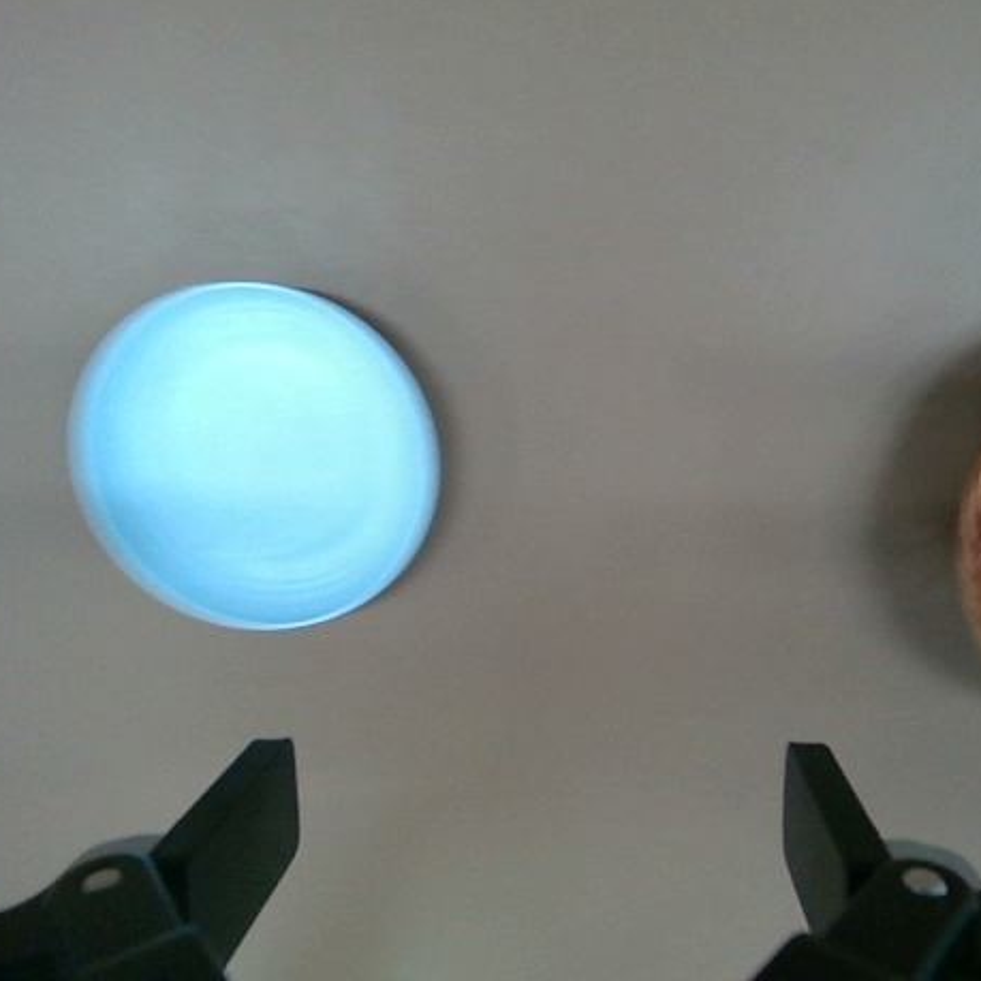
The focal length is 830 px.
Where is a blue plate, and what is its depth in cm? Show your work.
Location: (255, 441)
Edge pixels: (254, 283), (254, 627)
Size in pixels = 627 - 283 = 344 px
Physical size ~ 19.6 cm
Distance from the camera = focal length * physical size / size in pixels = 830 * 19.6 / 344 = 47.3 cm
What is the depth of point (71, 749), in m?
0.519
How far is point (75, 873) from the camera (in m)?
0.105
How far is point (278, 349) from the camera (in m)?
0.463
